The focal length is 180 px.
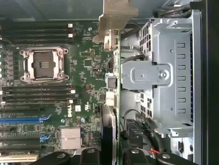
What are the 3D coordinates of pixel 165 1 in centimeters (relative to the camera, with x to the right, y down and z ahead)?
(8.9, -13.1, 28.8)

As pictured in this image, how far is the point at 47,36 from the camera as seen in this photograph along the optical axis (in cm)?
36.9

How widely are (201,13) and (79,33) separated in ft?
0.749

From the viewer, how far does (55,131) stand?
1.234 feet

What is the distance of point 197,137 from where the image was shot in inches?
9.91

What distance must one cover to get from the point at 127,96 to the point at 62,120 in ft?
0.487

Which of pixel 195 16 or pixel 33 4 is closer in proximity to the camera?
pixel 195 16

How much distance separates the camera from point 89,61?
376 mm

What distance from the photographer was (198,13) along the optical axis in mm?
249

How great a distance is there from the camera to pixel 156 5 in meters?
0.304

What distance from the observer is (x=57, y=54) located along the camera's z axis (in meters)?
0.371

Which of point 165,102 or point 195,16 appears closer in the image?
point 195,16

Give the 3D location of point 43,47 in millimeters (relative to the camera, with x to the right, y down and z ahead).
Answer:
(-140, -74, 371)

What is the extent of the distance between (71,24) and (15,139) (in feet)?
0.896

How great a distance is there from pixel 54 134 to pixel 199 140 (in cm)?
27.6

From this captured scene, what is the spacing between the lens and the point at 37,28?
36.5cm

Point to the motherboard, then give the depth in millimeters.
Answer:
(49, 86), 372 millimeters

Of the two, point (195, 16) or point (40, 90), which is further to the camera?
point (40, 90)
